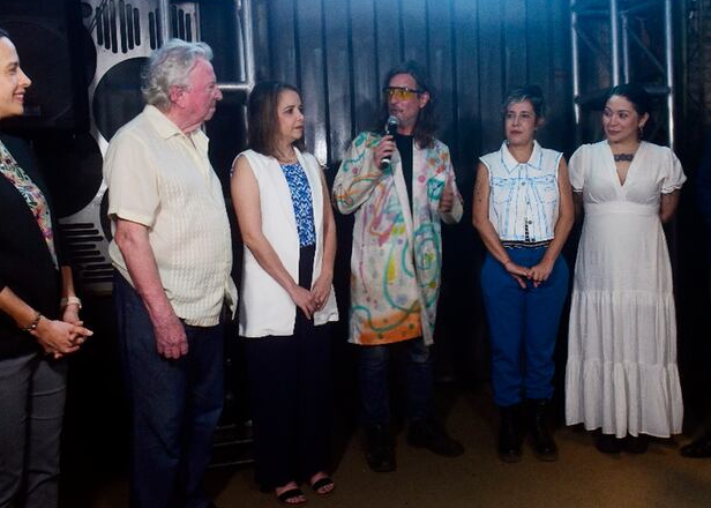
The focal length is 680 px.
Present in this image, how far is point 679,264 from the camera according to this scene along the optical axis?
3810 millimetres

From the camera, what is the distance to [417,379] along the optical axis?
287 cm

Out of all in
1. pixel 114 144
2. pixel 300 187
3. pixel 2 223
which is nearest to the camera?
pixel 2 223

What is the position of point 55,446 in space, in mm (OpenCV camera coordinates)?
(-791, 507, 1826)

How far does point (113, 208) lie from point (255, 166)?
0.58m

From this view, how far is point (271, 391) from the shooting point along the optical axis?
239 centimetres

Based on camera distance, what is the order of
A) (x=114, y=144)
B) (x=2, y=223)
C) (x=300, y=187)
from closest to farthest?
(x=2, y=223) < (x=114, y=144) < (x=300, y=187)

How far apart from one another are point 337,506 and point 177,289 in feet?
3.33

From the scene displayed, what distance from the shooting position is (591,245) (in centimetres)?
275

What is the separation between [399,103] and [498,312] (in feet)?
3.06

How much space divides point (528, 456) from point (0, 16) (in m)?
2.64

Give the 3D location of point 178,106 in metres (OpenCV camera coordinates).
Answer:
(-0.54, -0.45, 2.06)

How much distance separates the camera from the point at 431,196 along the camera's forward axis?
108 inches

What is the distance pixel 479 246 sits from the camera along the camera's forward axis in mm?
3762

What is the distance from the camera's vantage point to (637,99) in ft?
8.84

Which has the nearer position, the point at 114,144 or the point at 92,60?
the point at 114,144

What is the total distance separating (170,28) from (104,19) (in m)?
0.42

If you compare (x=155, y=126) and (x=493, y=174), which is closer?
(x=155, y=126)

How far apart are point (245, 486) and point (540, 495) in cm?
110

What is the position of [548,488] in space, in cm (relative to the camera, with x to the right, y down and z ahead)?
(71, 86, 251)

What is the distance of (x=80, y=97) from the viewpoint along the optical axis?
266cm

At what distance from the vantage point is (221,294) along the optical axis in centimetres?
211

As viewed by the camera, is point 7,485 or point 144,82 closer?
point 7,485
